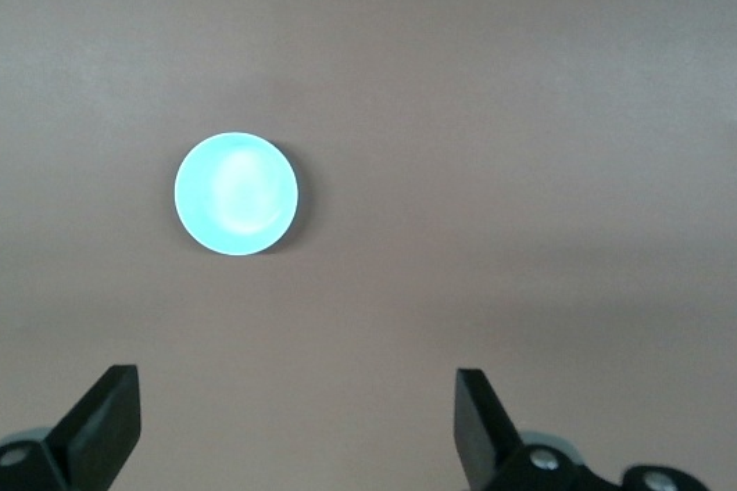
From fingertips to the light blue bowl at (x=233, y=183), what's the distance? That's about 15.9 in.
